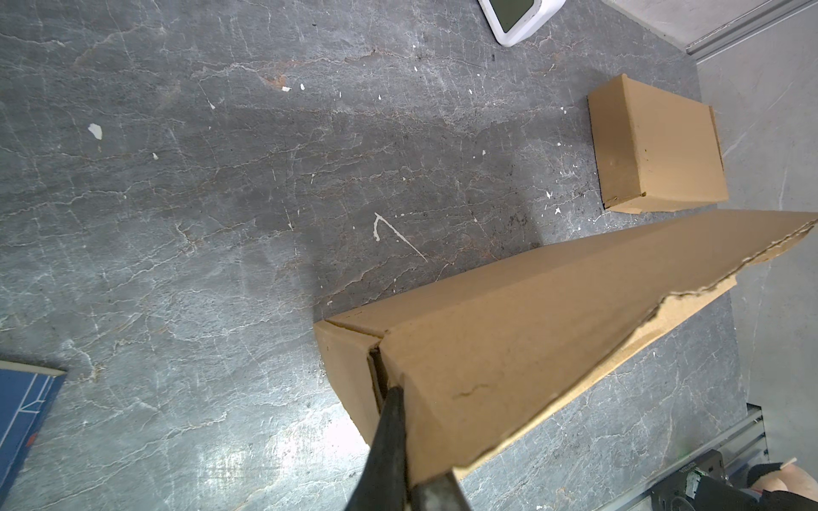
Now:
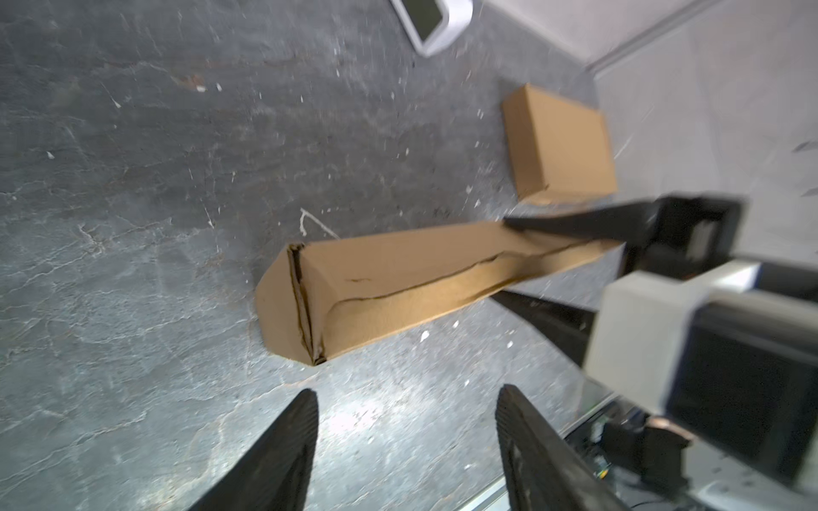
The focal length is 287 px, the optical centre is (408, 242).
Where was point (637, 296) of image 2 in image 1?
moved
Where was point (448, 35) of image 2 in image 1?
[534, 23]
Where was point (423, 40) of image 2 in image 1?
[507, 30]
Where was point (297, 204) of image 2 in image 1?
[371, 207]
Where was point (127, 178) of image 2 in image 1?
[218, 178]
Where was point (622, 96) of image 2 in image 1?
[734, 85]
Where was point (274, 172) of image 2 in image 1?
[351, 174]
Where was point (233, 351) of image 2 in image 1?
[306, 358]
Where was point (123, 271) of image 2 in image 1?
[211, 271]
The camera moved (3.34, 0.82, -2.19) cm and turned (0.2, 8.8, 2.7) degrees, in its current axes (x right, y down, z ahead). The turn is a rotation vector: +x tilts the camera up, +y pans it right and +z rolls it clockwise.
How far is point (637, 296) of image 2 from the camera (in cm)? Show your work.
Same point in image 1: it moved, so can't triangulate
Estimated depth ≈ 8.3 cm
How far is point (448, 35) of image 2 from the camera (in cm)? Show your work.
Same point in image 1: (534, 23)
Lens distortion: small, but non-square pixels can throw off triangulation
Estimated depth ≈ 36.7 cm
